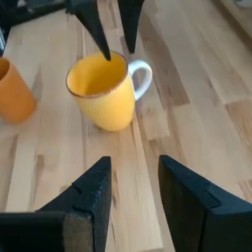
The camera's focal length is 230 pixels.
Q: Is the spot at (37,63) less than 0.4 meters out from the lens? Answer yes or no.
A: no
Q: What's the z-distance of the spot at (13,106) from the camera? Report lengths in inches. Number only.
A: 15.5
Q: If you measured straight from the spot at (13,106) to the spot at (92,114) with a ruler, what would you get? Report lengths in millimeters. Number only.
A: 177
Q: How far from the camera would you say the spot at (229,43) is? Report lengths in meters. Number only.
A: 0.420
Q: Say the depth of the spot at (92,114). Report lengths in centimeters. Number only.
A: 31.2
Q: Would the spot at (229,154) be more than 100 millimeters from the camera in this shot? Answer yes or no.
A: yes
